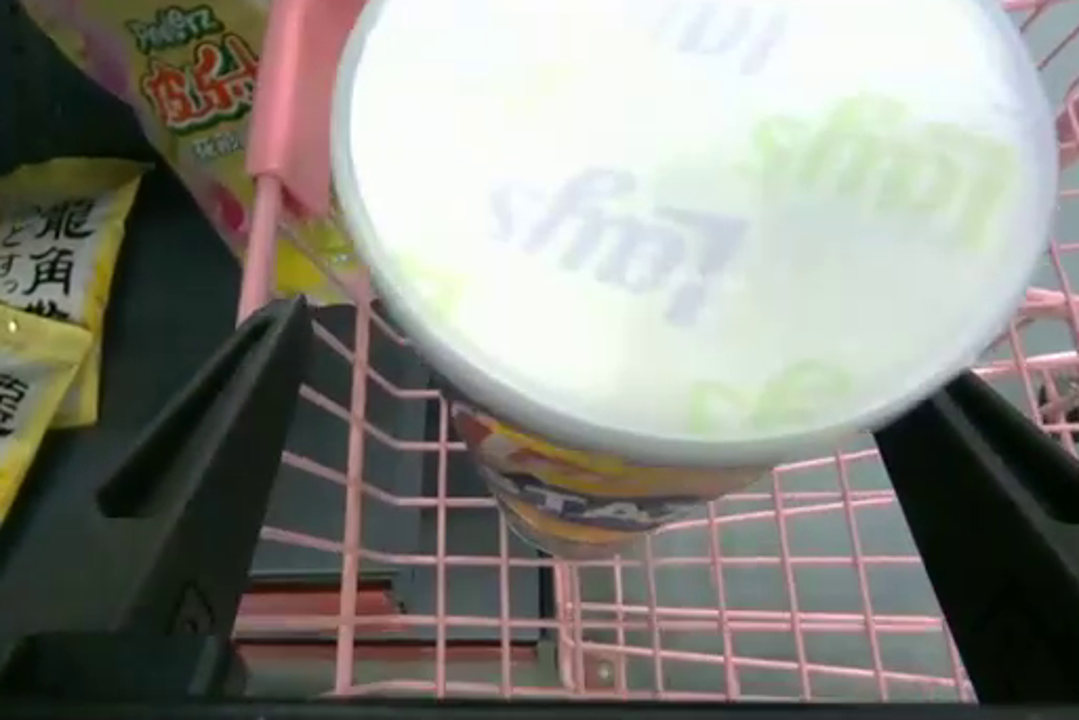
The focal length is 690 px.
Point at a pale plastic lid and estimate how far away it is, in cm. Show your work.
Location: (697, 175)
Opposite edges: (345, 214), (1050, 214)
Apparent size = 1050 - 345 = 705 px
Real size ≈ 6.6 cm
Distance from the camera = focal length × real size / apparent size = 690 × 6.6 / 705 = 6.5 cm
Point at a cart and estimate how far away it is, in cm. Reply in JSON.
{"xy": [831, 594], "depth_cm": 73.5}
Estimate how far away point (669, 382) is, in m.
0.059
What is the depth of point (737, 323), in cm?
6.0
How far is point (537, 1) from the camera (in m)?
0.072
